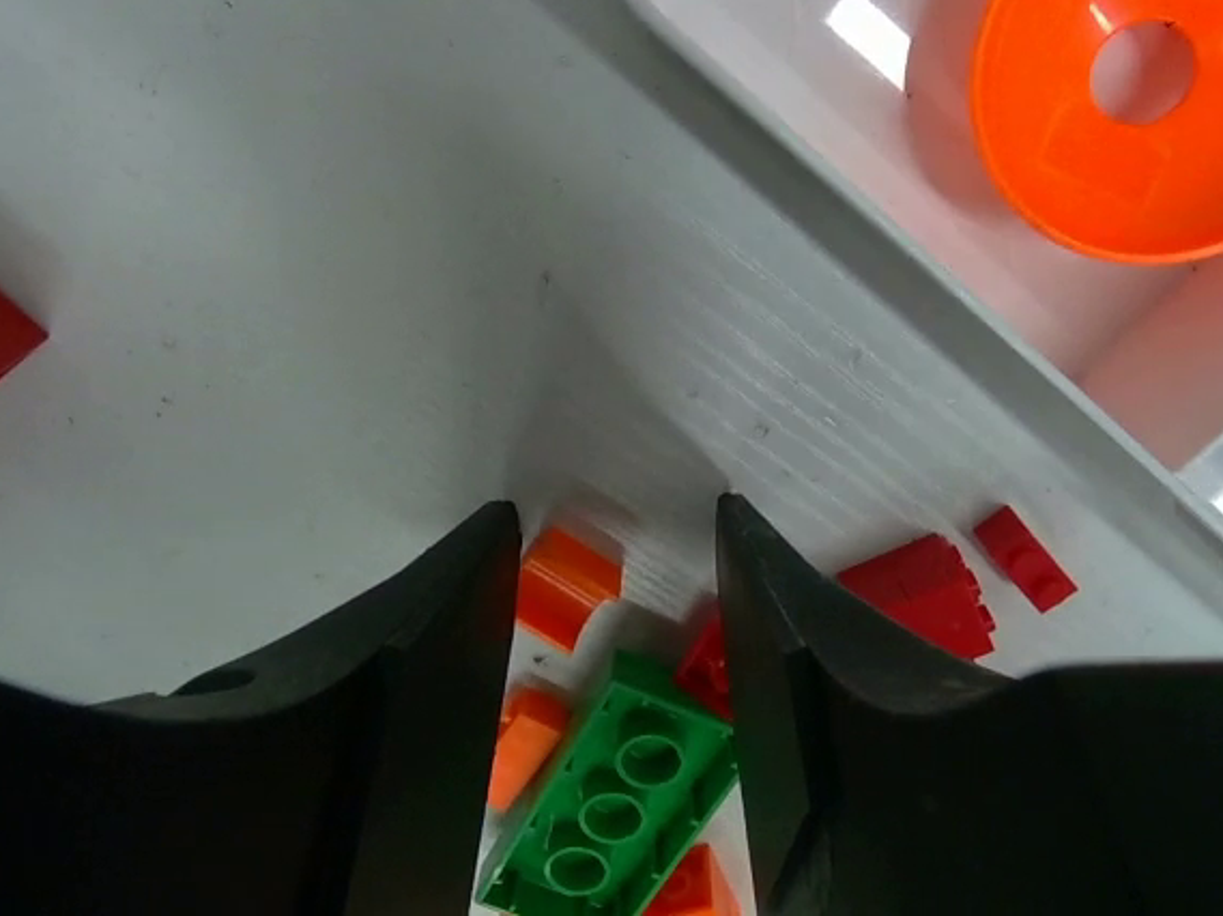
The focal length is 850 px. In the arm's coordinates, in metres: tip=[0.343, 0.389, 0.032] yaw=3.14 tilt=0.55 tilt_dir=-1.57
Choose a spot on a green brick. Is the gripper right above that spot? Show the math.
Green brick: at (645, 775)
Where the gripper would land: (617, 508)
Gap right in the image ≈ 0.004 m
Gap up in the image ≈ -0.052 m
Image right, in the arm's axes = (cos(yaw), sin(yaw)) = (cos(3.14), sin(3.14)) = (-1.000, 0.002)
Image up, in the arm's axes = (-sin(yaw), cos(yaw)) = (-0.002, -1.000)
Move = gap right × image right + gap up × image up = 0.004 × (-1.000, 0.002) + (-0.052) × (-0.002, -1.000) = (-0.004, 0.052) m
Target = tip + move = (0.343, 0.389) + (-0.004, 0.052) = (0.339, 0.441) m
Length of the move = √((-0.004)² + 0.052²) = 0.052 m
Lined up (within 0.02 m)? 0.052 ≥ 0.02, so no
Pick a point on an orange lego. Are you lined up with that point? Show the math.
Orange lego: at (536, 721)
Where the gripper would land: (617, 508)
Gap right in the image ≈ -0.017 m
Gap up in the image ≈ -0.043 m
Image right, in the arm's axes = (cos(yaw), sin(yaw)) = (cos(3.14), sin(3.14)) = (-1.000, 0.002)
Image up, in the arm's axes = (-sin(yaw), cos(yaw)) = (-0.002, -1.000)
Move = gap right × image right + gap up × image up = -0.017 × (-1.000, 0.002) + (-0.043) × (-0.002, -1.000) = (0.017, 0.043) m
Target = tip + move = (0.343, 0.389) + (0.017, 0.043) = (0.360, 0.432) m
Length of the move = √(0.017² + 0.043²) = 0.046 m
Lined up (within 0.02 m)? 0.046 ≥ 0.02, so no
